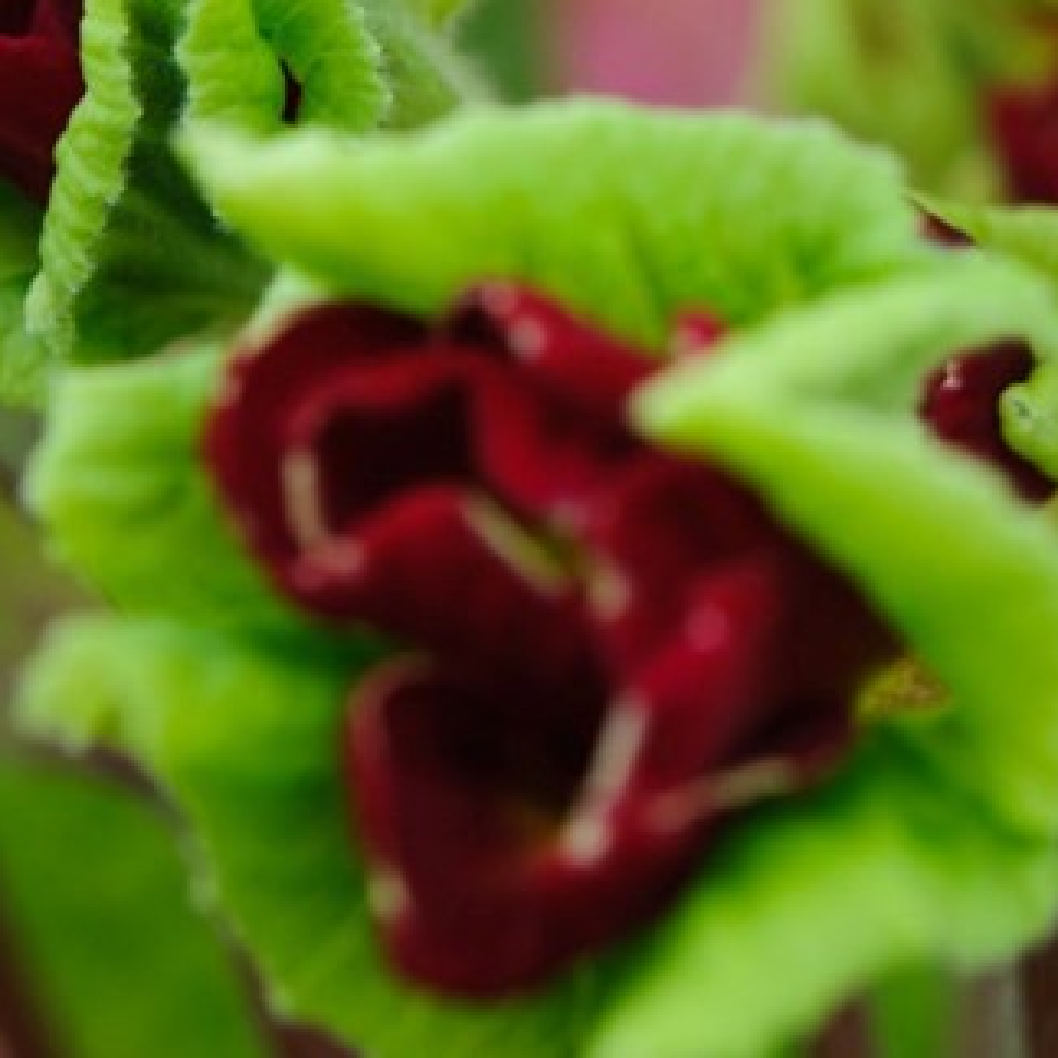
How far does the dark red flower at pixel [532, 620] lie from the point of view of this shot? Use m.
The depth is 0.133 metres.

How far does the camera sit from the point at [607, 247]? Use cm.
Approximately 13.6 centimetres.

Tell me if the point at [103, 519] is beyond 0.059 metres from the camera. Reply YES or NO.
YES

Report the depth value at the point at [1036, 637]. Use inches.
Roughly 5.3 inches.

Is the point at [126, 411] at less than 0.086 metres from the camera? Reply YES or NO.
NO

